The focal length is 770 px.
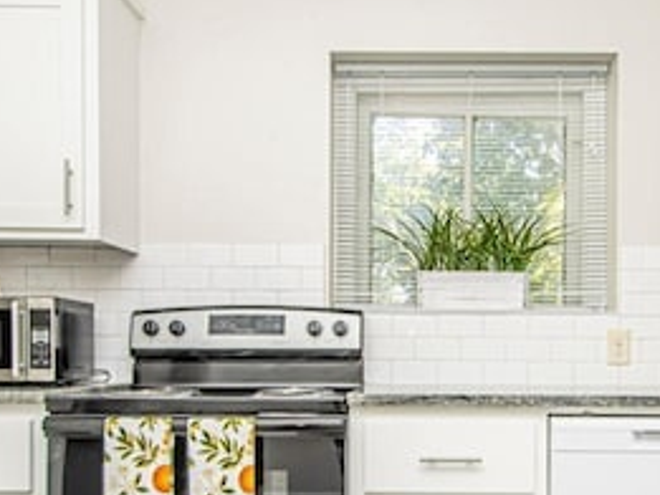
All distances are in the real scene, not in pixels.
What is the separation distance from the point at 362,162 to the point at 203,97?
60 centimetres

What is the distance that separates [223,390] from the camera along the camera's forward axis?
2.37 m

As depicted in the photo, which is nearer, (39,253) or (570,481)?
(570,481)

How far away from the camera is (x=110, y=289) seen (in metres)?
2.78

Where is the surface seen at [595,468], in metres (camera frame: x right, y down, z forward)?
(0.70, 0.58, 1.91)

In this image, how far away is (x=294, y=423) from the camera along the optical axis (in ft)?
6.33

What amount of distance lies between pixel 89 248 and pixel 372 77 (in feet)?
3.86

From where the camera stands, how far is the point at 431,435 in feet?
6.53

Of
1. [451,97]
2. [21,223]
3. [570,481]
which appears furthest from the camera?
[451,97]

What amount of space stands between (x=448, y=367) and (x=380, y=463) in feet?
2.34

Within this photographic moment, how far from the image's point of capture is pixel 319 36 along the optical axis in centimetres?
283

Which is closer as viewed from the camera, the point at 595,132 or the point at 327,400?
the point at 327,400

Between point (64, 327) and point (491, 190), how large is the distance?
60.7 inches

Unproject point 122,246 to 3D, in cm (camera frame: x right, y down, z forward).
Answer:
(-67, 1, 264)

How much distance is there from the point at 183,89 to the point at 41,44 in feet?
1.61

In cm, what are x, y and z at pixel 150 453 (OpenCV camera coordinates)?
(-44, 52, 192)

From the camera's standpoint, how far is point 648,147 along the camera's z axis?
2651mm

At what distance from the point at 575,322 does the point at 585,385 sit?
0.22 m

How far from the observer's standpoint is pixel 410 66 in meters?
2.92

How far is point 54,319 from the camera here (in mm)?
2345

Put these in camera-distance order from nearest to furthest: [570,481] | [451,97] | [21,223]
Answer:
[570,481], [21,223], [451,97]

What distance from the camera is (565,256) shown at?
2.79m
